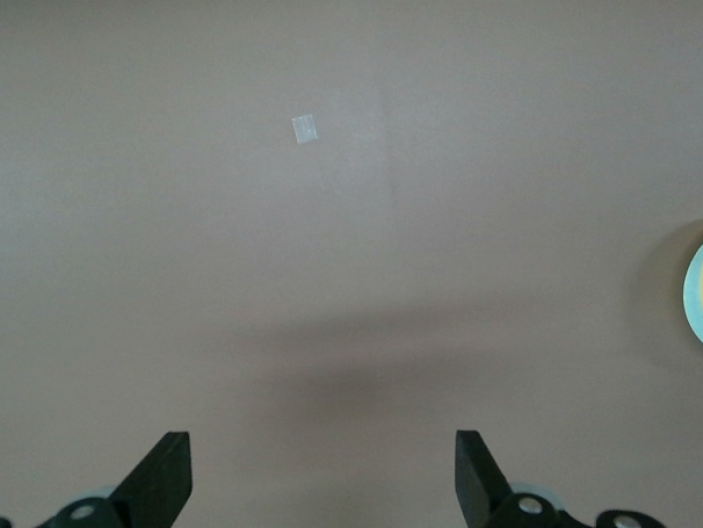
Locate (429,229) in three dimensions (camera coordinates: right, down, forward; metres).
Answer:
(0.093, -0.041, 0.533)

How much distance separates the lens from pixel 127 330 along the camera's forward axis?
1.837 ft

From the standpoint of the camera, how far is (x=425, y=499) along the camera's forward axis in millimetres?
575

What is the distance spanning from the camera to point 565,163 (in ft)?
1.701

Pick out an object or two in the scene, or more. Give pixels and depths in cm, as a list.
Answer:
- table [323, 453]: 57.2 cm

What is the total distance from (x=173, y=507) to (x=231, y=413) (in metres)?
0.462

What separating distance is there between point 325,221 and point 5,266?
404 millimetres

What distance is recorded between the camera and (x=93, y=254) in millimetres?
549

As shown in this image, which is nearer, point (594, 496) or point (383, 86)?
point (383, 86)

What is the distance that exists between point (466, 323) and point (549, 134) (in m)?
0.239

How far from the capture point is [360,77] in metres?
0.514

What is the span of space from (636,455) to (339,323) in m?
0.411

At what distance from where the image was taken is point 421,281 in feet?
1.773

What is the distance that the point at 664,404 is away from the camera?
1.803 ft

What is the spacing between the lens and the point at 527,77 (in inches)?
20.00

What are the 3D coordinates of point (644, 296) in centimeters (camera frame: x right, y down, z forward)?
(35.2, 3.9, 53.5)

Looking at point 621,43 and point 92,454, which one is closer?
point 621,43
